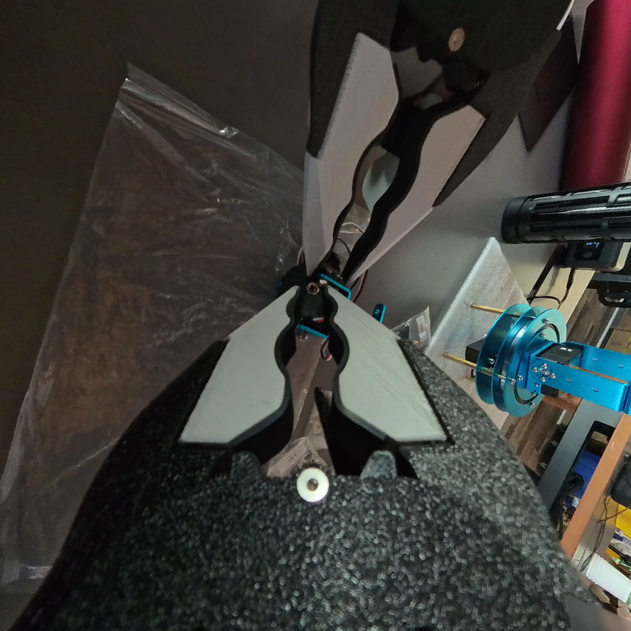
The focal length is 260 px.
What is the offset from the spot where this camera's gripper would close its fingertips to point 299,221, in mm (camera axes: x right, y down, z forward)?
(-11, -55, 45)

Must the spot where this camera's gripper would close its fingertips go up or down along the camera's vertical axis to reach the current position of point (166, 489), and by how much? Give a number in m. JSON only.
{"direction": "down", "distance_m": 0.051}

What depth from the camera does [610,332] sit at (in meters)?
3.065

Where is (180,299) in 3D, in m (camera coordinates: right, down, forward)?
(-0.086, -0.010, 0.169)

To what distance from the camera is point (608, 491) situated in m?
0.801

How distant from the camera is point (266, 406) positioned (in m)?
0.071

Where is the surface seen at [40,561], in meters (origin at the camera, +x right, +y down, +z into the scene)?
(-0.167, 0.150, 0.161)

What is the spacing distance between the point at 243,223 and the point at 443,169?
12.1 centimetres

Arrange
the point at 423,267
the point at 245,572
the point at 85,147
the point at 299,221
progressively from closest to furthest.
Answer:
the point at 245,572 < the point at 85,147 < the point at 299,221 < the point at 423,267

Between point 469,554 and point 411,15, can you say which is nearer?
point 469,554

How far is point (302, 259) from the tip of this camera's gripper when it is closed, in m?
0.046

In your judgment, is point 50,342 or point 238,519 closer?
point 238,519

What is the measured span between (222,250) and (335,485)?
15.9cm

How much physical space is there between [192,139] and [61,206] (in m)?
0.076

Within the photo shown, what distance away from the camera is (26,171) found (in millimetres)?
125

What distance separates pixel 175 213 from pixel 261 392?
0.135 metres

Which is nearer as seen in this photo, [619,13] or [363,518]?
[363,518]

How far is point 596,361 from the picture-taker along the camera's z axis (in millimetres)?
257

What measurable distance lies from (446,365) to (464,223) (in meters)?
0.166

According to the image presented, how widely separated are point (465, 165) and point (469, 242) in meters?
0.204

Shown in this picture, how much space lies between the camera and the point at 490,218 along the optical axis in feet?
1.028

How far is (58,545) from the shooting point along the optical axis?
164mm

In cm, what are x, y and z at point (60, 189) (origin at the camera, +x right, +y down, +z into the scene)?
(-12.7, -6.3, 13.2)

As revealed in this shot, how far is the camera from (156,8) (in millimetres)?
135

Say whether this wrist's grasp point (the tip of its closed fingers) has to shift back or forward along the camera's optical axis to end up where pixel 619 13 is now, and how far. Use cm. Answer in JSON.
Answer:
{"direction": "forward", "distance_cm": 12.6}

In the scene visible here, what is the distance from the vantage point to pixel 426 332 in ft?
0.968

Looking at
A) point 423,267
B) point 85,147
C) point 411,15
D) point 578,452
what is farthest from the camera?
point 578,452
